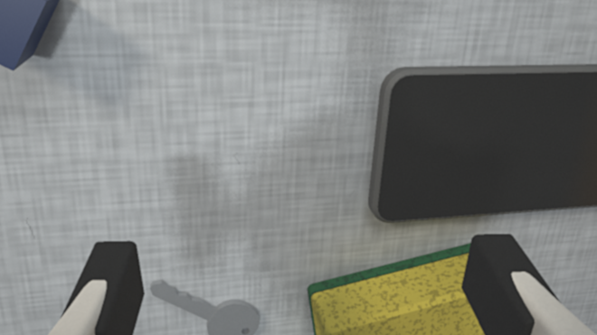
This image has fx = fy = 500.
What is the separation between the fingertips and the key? 11.2 centimetres.
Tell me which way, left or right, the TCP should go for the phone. Right.
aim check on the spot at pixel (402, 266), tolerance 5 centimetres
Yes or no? No.
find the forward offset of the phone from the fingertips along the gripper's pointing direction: 8.8 centimetres.
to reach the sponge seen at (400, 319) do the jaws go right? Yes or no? Yes.
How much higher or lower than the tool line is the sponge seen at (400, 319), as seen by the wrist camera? Down 7.5 centimetres.
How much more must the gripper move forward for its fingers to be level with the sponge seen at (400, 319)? 4.9 centimetres.
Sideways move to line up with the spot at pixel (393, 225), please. Right 5.0 centimetres.
